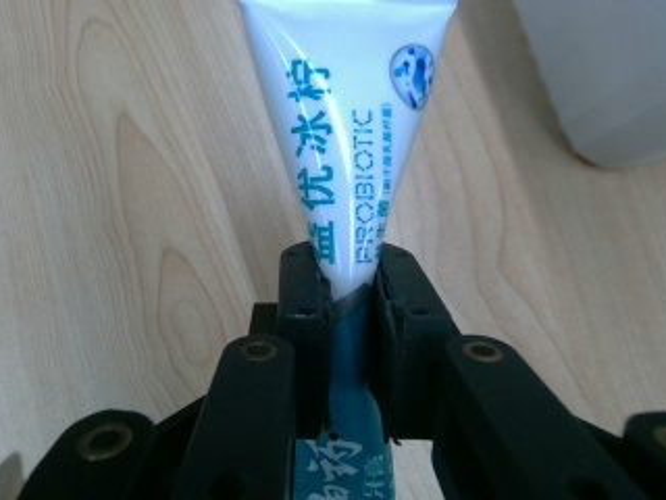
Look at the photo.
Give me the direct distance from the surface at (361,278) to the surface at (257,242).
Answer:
3.5 in
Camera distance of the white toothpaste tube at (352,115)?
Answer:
3.0 in
